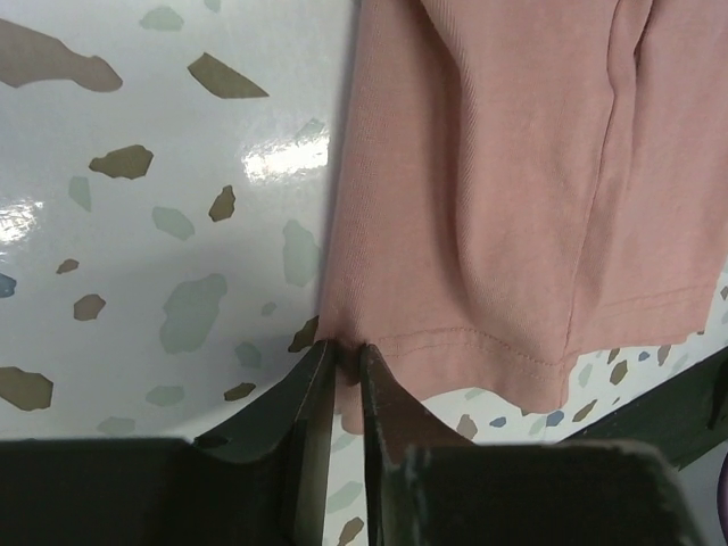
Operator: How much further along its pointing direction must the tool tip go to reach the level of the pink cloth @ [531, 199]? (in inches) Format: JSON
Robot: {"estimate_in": 1.5}
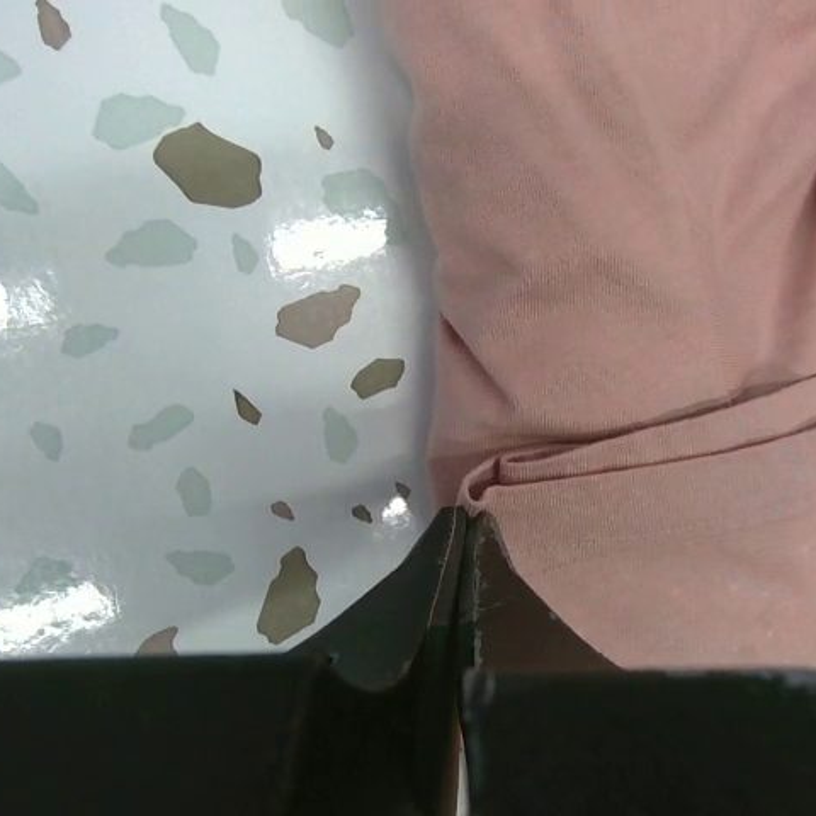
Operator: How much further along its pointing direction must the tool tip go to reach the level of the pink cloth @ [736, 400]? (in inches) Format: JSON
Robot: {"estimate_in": 2.2}
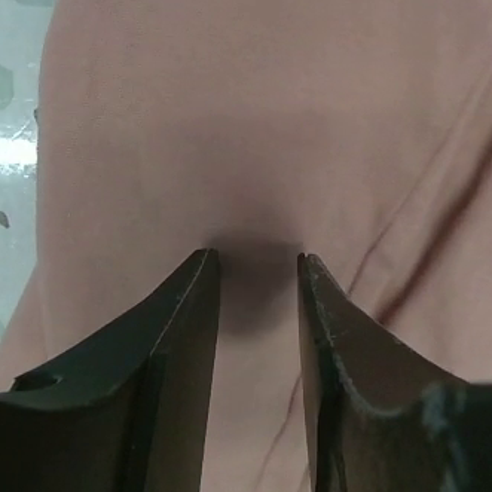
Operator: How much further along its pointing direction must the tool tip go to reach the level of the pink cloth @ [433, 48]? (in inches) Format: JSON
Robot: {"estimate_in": 1.6}
